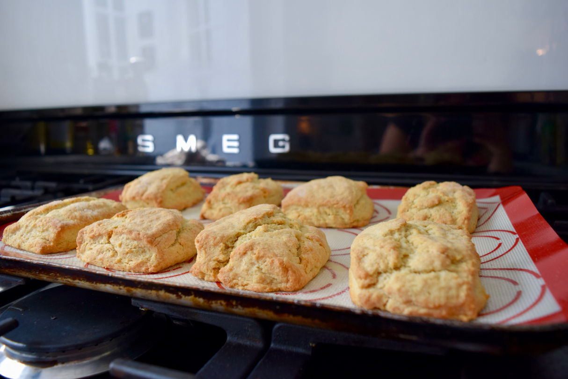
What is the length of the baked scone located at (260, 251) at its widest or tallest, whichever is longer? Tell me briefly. Approximately 95 mm.
